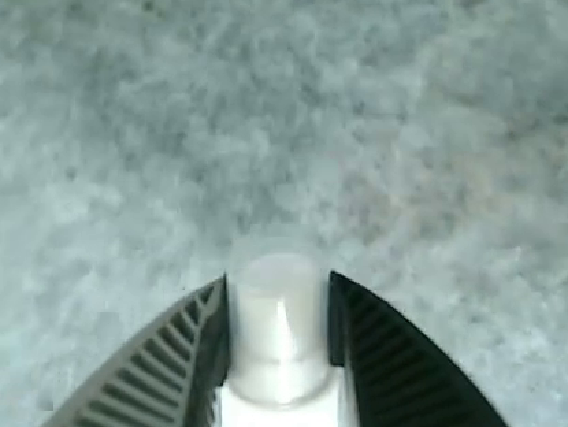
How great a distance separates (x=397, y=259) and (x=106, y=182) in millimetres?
75

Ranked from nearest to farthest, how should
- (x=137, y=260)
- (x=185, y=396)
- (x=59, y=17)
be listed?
(x=185, y=396) < (x=59, y=17) < (x=137, y=260)

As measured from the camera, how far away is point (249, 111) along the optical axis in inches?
5.49

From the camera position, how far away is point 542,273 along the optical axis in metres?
0.166

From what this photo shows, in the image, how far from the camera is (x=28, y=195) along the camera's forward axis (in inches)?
5.69

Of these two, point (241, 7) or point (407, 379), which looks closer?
point (407, 379)

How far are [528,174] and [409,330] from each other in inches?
2.53

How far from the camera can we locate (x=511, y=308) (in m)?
0.170

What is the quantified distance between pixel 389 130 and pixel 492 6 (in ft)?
0.113

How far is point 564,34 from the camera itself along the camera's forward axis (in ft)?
0.450

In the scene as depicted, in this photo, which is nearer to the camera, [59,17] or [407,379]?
[407,379]

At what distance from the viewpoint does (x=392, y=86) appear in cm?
13.9

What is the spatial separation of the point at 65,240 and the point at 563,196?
0.408 ft

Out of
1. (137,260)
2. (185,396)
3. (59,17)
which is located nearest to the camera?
(185,396)

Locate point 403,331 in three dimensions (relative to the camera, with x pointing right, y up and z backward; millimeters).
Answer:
(22, -22, -111)

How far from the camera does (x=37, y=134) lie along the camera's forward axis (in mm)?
138

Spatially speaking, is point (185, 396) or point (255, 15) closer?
point (185, 396)

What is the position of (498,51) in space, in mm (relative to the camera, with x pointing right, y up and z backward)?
(48, 36, -138)

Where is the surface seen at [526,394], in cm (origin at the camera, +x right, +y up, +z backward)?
(7.4, -5.5, -18.5)

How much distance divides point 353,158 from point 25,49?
2.92 inches

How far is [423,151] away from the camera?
0.482 ft

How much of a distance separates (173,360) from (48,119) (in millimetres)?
64

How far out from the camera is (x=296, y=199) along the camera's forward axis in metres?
0.150
